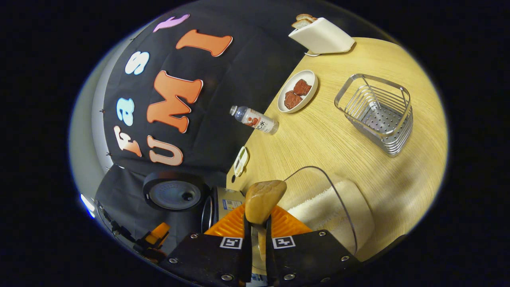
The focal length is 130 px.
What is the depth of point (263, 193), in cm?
9.1
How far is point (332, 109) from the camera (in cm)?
26.0
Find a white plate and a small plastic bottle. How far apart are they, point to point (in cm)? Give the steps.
White plate: pixel (297, 91), depth ≈ 40.2 cm
Small plastic bottle: pixel (255, 119), depth ≈ 43.5 cm
Offset across the image ≈ 19.0 cm
Depth offset = 43.5 - 40.2 = 3.3 cm
Distance = √(offset across the image² + depth offset²) = √(19.0² + 3.3²) = 19.3 cm
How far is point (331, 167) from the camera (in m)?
0.217
